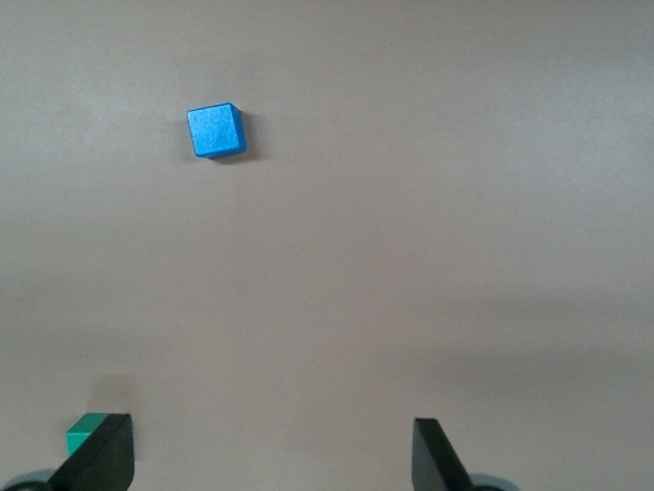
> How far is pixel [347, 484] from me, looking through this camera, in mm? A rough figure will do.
611mm
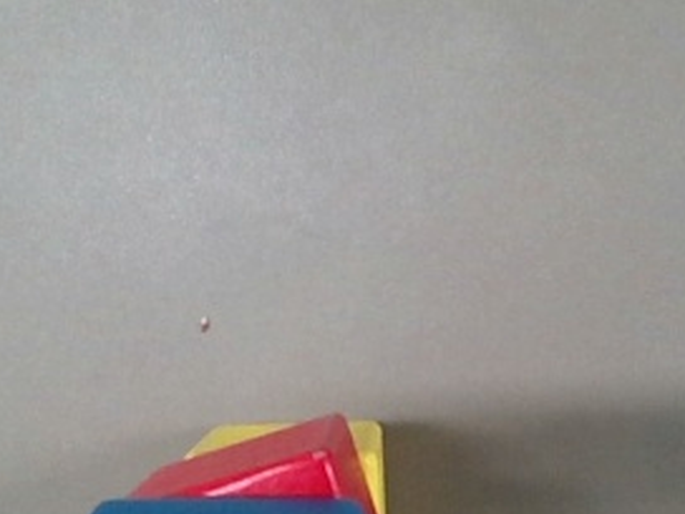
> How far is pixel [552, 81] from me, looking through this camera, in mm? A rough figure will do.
279mm
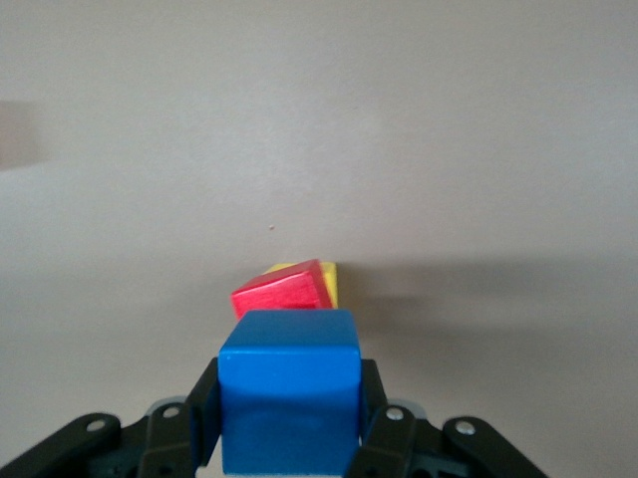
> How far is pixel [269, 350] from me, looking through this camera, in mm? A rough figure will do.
132mm
